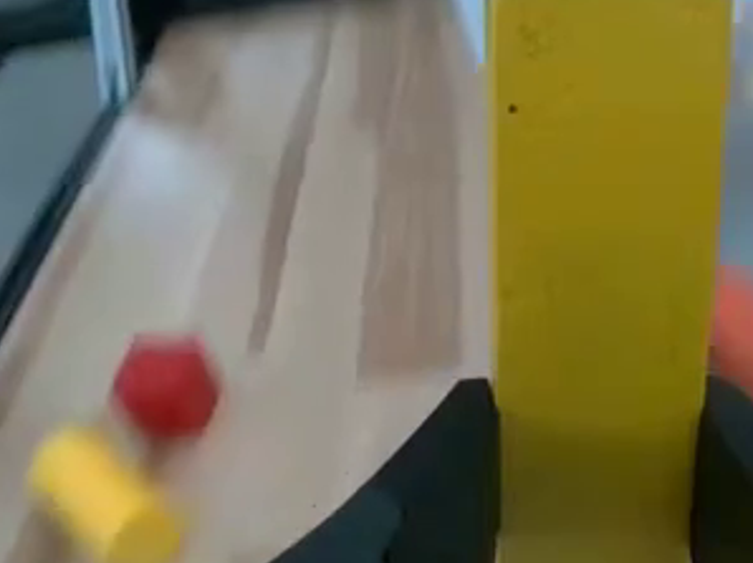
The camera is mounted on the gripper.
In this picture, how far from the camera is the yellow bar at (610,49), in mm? Around 83 mm.
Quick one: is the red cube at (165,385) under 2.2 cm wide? No.
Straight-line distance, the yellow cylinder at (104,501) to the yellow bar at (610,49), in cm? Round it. approx 27 cm
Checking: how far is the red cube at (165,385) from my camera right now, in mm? Its depth is about 317 mm.
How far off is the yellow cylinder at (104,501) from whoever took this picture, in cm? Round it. It's 28 cm away.
